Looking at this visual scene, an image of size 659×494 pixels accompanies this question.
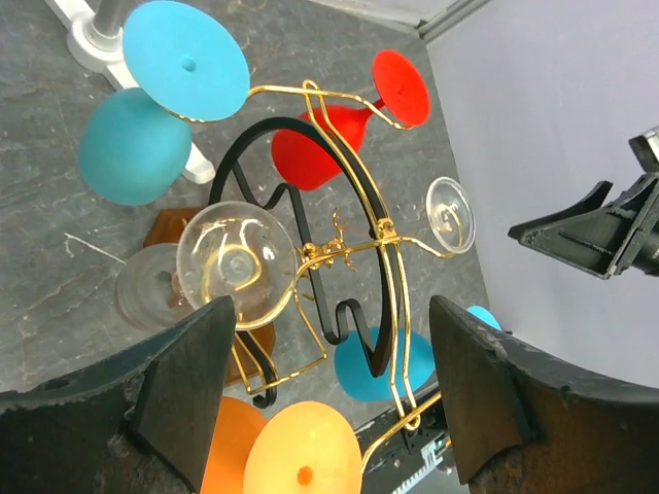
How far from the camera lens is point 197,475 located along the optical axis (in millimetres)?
107

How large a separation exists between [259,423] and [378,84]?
0.956ft

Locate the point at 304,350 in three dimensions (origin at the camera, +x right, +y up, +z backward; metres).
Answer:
(-0.044, -0.144, -0.555)

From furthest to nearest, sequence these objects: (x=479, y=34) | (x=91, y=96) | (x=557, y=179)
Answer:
(x=479, y=34) > (x=557, y=179) > (x=91, y=96)

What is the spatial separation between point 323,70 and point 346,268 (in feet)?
1.110

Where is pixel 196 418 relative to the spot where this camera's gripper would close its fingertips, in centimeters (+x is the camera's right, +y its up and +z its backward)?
(-3.5, -2.6, 4.4)

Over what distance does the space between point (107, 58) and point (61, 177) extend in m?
0.140

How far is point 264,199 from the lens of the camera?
55.8 cm

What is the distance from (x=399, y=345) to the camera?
0.286m

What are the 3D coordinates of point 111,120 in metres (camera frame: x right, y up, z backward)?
(-0.157, 0.088, -0.279)

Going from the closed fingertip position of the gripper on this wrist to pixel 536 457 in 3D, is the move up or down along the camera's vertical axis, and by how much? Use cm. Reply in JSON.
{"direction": "down", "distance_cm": 1.7}

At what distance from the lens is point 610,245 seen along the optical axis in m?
0.361

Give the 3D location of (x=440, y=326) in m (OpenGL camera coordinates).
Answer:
(0.033, -0.026, -0.129)

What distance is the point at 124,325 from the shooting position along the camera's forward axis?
1.372 feet

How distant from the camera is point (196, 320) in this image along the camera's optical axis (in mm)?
113

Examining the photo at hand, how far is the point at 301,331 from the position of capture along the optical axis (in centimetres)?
55.8

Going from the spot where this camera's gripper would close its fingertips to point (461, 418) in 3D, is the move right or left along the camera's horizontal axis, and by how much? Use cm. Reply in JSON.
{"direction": "right", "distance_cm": 3.7}

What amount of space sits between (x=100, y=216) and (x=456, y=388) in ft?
1.401

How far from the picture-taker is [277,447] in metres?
0.207

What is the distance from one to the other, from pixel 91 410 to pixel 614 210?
0.413m

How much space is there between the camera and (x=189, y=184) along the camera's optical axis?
49.3 cm

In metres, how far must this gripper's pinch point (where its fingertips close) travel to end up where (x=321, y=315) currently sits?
0.189

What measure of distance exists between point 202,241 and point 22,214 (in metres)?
0.295

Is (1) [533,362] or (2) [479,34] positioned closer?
(1) [533,362]

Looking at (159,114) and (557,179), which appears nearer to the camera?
(159,114)

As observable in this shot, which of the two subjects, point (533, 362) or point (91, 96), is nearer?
point (533, 362)

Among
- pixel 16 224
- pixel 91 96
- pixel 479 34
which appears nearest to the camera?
pixel 16 224
